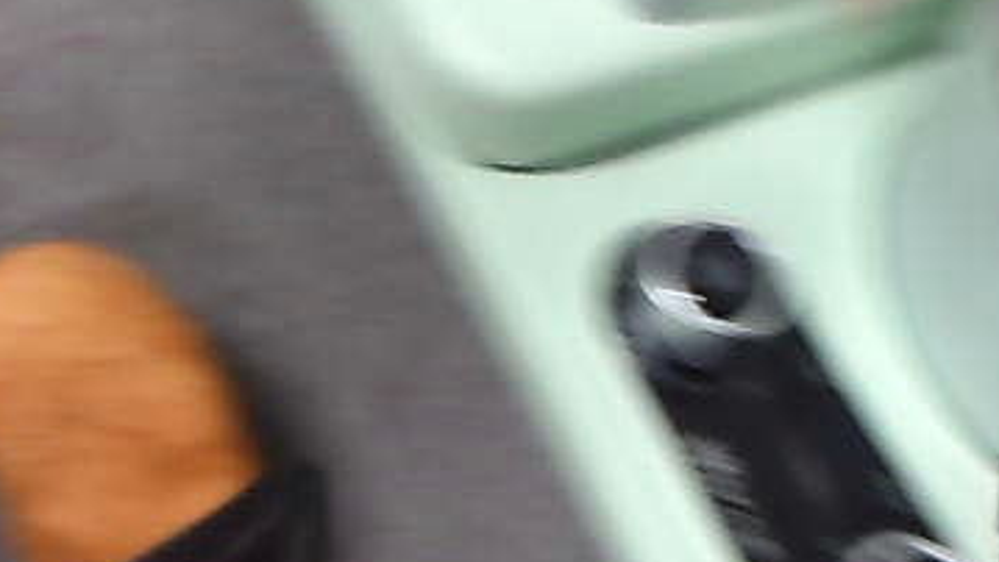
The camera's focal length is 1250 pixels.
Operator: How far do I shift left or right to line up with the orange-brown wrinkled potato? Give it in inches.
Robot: left: 5 inches
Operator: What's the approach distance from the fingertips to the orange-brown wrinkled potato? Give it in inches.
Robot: approximately 5 inches
